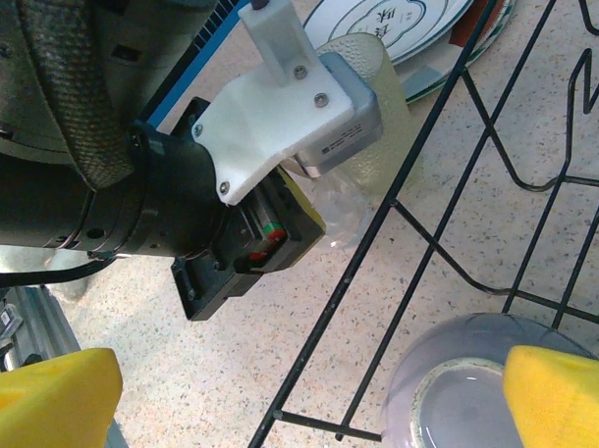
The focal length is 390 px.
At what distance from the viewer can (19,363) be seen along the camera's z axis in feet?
1.753

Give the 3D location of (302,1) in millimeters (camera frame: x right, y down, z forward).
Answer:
(5, -342, 586)

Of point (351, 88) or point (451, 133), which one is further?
point (451, 133)

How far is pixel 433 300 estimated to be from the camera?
0.266 m

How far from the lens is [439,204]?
0.299 meters

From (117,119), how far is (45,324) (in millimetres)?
561

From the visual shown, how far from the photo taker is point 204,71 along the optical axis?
660 mm

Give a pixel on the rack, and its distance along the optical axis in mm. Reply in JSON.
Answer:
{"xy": [434, 243], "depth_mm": 210}

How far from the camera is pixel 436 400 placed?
0.156 m

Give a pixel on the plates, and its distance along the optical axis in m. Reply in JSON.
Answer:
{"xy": [392, 16], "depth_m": 0.407}

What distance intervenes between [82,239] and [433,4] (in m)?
0.392

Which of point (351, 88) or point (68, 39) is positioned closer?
point (68, 39)

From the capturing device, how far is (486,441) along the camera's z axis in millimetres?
140

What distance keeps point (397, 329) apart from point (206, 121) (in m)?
0.189

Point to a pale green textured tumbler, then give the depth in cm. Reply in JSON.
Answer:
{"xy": [387, 95], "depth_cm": 25.1}

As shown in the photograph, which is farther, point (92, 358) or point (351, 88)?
point (351, 88)

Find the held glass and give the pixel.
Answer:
(345, 205)

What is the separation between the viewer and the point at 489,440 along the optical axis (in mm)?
140

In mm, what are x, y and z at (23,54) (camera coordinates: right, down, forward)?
(-59, -36, 82)

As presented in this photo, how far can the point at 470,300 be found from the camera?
0.830ft

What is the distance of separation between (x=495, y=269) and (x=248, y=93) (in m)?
0.196

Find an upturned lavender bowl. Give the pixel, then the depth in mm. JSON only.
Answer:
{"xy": [461, 399], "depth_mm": 151}
